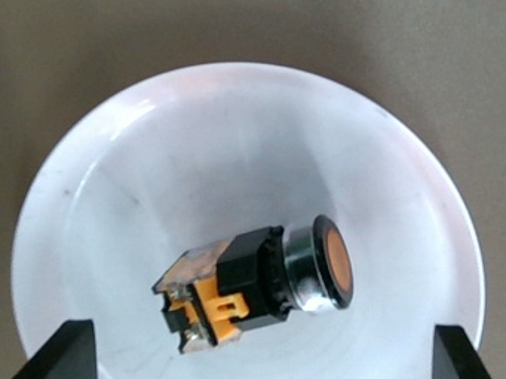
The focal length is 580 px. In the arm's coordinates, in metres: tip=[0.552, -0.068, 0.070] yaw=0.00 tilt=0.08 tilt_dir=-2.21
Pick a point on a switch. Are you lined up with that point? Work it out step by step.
Switch: pixel (261, 283)
Where the gripper would land: (280, 284)
Error right in the image ~ -0.006 m
Error up in the image ~ 0.000 m
Image right, in the arm's axes = (cos(yaw), sin(yaw)) = (cos(0.00), sin(0.00)) = (1.000, 0.000)
Image up, in the arm's axes = (-sin(yaw), cos(yaw)) = (0.000, 1.000)
Move = error right * image right + error up * image up = -0.006 * (1.000, 0.000) + 0.000 * (0.000, 1.000) = (-0.006, 0.000) m
Goal = tip + move = (0.552, -0.068) + (-0.006, 0.000) = (0.546, -0.068) m
Distance to move = sqrt((-0.006)**2 + 0.000**2) = 0.006 m
Lined up (within 0.02 m)? 0.006 < 0.02, so yes
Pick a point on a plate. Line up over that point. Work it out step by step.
Plate: pixel (80, 188)
Where the gripper would land: (280, 284)
Error right in the image ~ -0.083 m
Error up in the image ~ 0.024 m
Image right, in the arm's axes = (cos(yaw), sin(yaw)) = (cos(0.00), sin(0.00)) = (1.000, 0.000)
Image up, in the arm's axes = (-sin(yaw), cos(yaw)) = (0.000, 1.000)
Move = error right * image right + error up * image up = -0.083 * (1.000, 0.000) + 0.024 * (0.000, 1.000) = (-0.083, 0.024) m
Goal = tip + move = (0.552, -0.068) + (-0.083, 0.024) = (0.469, -0.044) m
Distance to move = sqrt((-0.083)**2 + 0.024**2) = 0.086 m
Lined up before moving (within 0.02 m)? 0.086 >= 0.02, so no
